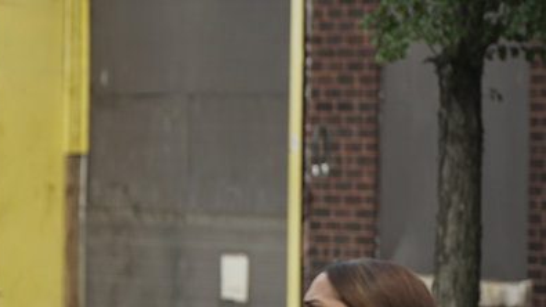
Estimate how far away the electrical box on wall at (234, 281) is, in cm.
3287.5
